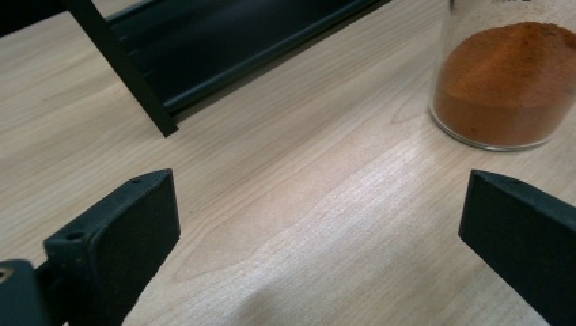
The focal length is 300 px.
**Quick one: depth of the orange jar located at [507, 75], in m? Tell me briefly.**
The estimated depth of the orange jar located at [507, 75] from the camera is 0.115 meters.

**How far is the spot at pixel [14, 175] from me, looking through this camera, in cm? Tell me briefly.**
The distance from the camera to the spot at pixel [14, 175] is 19.4 centimeters.

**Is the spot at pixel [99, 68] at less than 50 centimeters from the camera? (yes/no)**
yes

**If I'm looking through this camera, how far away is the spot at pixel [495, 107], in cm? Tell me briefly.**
The camera sees the spot at pixel [495, 107] at a depth of 12.6 centimeters.

